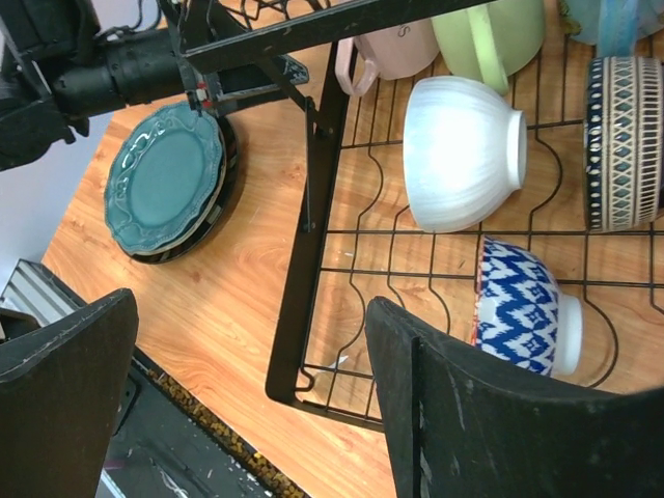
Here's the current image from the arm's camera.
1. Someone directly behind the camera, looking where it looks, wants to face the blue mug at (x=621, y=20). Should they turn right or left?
right
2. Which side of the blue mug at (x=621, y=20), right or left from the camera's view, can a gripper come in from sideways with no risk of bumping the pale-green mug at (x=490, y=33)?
right
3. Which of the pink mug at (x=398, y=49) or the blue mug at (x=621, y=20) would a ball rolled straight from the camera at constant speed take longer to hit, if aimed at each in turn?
the pink mug
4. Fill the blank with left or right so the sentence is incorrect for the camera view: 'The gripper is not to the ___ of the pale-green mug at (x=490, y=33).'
left
